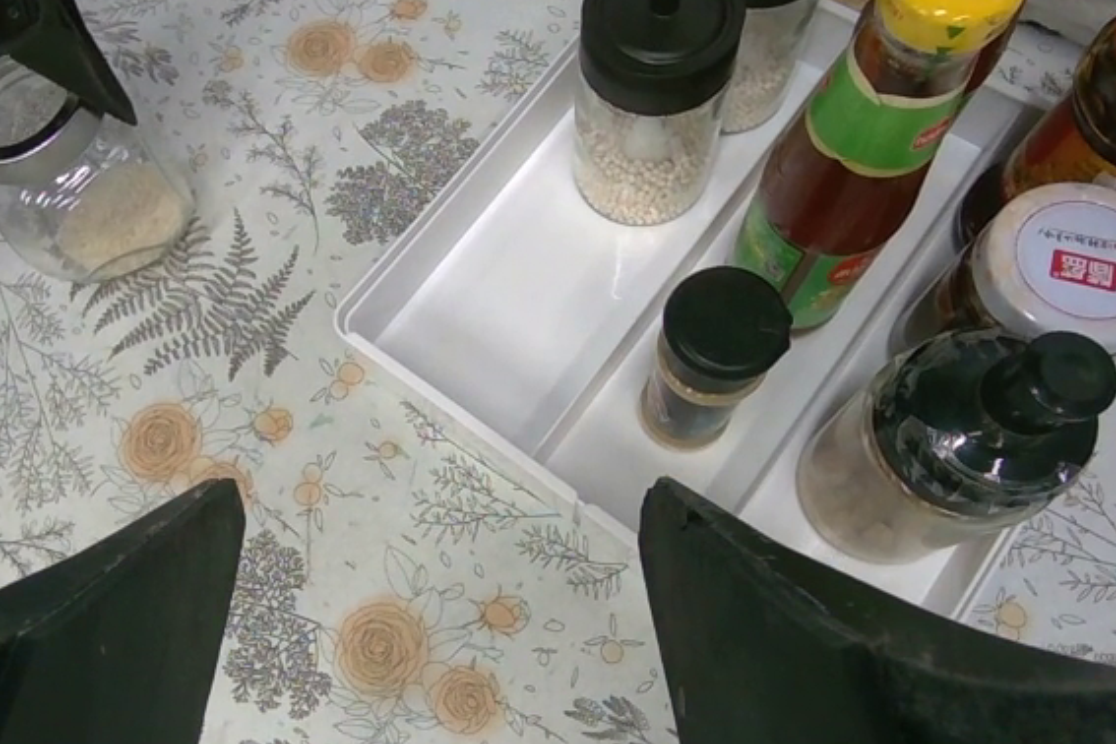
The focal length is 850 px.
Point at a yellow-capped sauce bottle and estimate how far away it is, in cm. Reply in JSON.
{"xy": [872, 115], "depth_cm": 24.9}
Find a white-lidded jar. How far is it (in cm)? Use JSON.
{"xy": [1065, 270], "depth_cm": 28.2}
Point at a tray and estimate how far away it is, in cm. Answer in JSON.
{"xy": [493, 311], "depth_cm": 40.8}
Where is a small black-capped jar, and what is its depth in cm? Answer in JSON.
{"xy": [711, 355], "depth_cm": 27.9}
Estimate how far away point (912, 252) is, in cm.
39.2
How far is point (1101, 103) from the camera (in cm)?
28.6
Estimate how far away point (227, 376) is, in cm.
41.9
